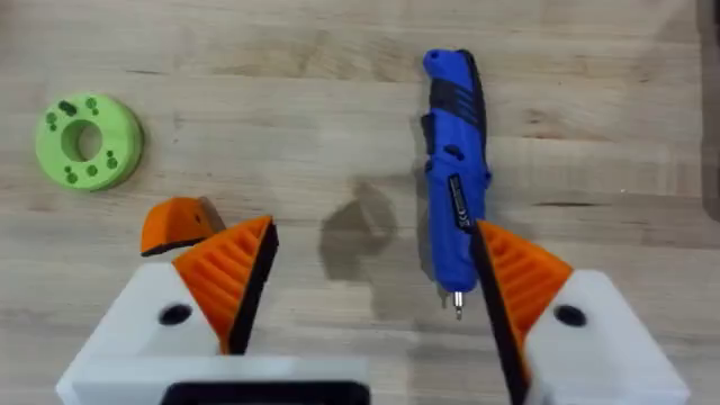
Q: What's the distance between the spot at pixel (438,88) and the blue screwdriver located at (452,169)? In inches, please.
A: Approx. 3in.
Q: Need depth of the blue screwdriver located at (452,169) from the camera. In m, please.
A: Approx. 0.33m.
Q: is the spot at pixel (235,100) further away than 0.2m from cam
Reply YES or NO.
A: YES.
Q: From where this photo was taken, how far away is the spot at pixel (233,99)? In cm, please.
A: Approx. 38cm.
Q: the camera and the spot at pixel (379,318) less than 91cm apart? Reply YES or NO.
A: YES.
